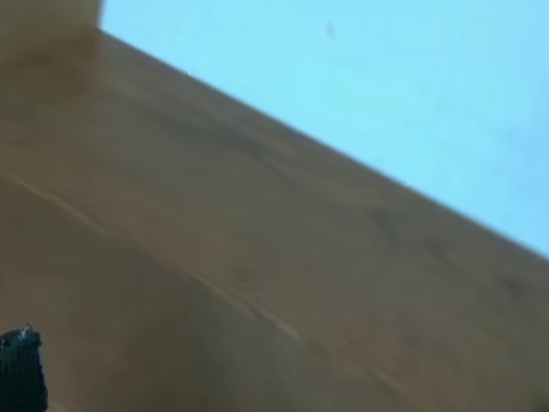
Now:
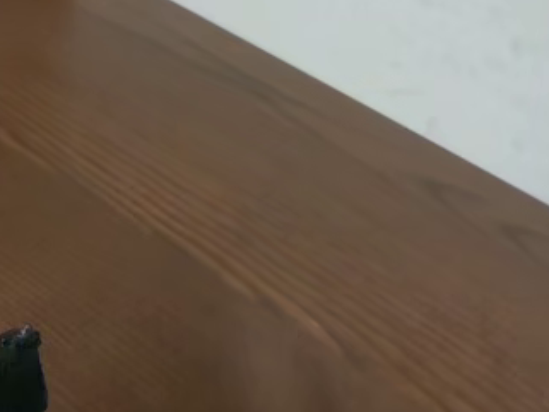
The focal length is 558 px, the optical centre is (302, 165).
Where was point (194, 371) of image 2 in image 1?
[225, 368]
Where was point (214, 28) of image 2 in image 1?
[212, 91]
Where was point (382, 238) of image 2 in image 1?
[340, 264]
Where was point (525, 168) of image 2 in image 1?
[451, 194]
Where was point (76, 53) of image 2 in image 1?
[117, 138]
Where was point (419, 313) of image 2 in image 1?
[362, 318]
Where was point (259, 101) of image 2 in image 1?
[251, 159]
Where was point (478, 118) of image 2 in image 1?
[414, 159]
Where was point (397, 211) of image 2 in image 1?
[352, 241]
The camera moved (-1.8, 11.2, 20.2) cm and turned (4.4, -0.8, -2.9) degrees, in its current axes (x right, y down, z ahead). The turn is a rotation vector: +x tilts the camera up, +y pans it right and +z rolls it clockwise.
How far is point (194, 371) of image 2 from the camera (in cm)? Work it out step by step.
In image 1: (225, 368)
Lens distortion: small
Without the rotation = (225, 368) rotated by (-4.4, 0.8, 2.9) degrees = (219, 413)
Shift in y = 413 - 371 = 42 px
Pixels from centre = 413 - 165 = 248 px
Depth = (focal length * move down - pixels from centre * move ahead) / shift = (558 * 11.2 - 248 * 20.2) / 42 = (6249.6 - 5009.6) / 42 = 1240 / 42 = 29.5 cm
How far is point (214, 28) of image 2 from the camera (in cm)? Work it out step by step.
In image 1: (212, 91)
Lens distortion: small
Without the rotation = (212, 91) rotated by (-4.4, 0.8, 2.9) degrees = (223, 130)
Shift in y = 130 - 28 = 102 px
Pixels from centre = 130 - 165 = -35 px
Depth = (focal length * move down - pixels from centre * move ahead) / shift = (558 * 11.2 - (-35) * 20.2) / 102 = (6249.6 - (-707)) / 102 = 6956.6 / 102 = 68.2 cm
